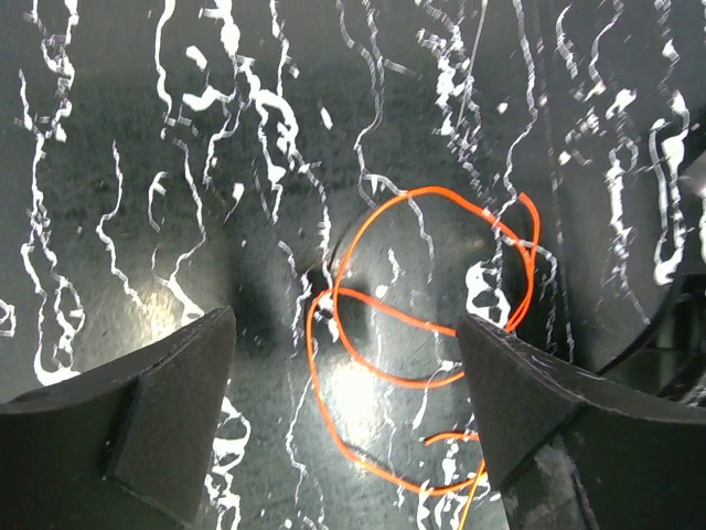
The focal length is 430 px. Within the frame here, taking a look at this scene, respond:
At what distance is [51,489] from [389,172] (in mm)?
200

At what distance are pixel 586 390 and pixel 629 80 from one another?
25.2 cm

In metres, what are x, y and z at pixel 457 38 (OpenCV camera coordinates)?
(0.057, -0.128, 0.237)

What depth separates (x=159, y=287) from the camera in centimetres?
20.9

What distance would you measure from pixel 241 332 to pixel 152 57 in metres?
0.140

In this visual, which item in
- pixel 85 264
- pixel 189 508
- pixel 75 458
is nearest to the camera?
pixel 75 458

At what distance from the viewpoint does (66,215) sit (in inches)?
7.86

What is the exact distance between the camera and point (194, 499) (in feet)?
0.374

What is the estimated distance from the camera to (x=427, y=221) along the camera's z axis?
0.237m

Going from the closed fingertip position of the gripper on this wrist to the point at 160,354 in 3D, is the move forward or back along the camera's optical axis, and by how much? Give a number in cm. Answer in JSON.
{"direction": "back", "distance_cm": 5.1}

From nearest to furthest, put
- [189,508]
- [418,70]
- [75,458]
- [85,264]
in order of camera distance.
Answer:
[75,458]
[189,508]
[85,264]
[418,70]

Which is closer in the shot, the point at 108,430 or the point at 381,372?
the point at 108,430

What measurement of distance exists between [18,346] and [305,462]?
149 mm

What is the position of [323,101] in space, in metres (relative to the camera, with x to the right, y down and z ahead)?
(-0.016, -0.087, 0.223)

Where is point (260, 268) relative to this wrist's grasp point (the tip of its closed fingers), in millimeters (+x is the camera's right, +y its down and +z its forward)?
(-46, -19, 70)

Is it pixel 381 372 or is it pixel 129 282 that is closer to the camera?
pixel 129 282

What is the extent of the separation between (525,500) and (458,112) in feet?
0.671

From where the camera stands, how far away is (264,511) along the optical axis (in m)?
0.223

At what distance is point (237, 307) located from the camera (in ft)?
0.713

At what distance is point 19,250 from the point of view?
0.643ft

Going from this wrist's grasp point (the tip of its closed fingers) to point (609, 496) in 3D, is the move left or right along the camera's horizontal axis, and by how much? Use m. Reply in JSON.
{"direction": "right", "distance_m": 0.039}

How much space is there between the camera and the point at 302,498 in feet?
0.746

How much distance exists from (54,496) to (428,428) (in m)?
0.206

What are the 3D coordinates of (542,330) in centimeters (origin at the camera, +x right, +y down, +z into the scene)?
(11.1, 3.7, 25.4)

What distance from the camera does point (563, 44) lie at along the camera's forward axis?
0.251 metres

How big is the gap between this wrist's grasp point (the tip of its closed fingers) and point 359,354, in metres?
0.086

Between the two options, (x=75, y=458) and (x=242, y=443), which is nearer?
(x=75, y=458)
